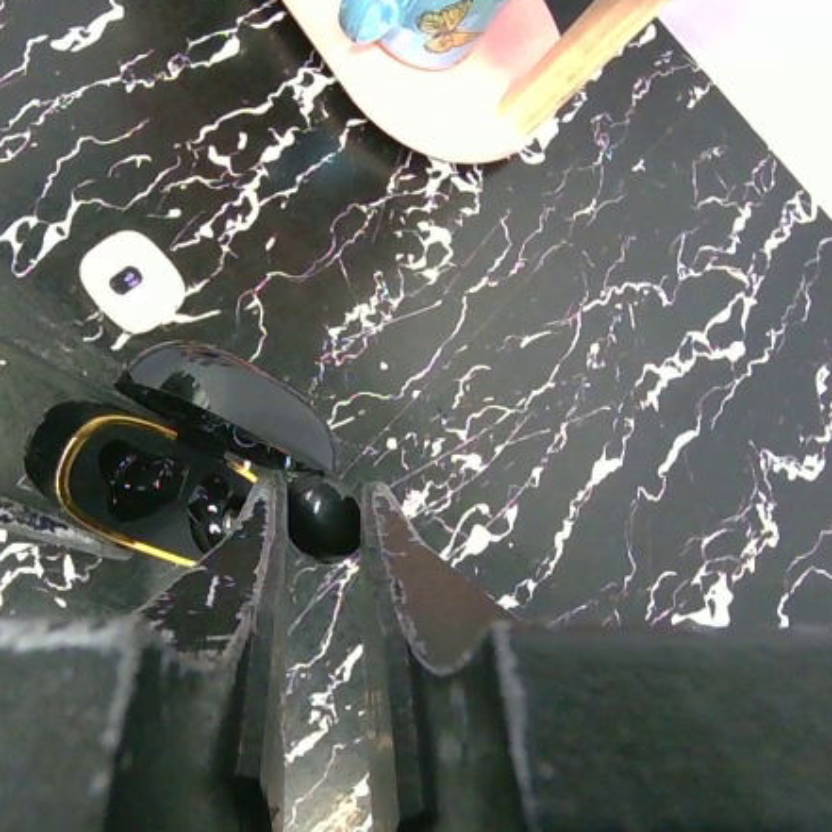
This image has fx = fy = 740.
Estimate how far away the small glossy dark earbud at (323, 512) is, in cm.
14.6
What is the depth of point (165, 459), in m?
0.143
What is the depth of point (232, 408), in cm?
13.5
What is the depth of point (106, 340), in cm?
40.8
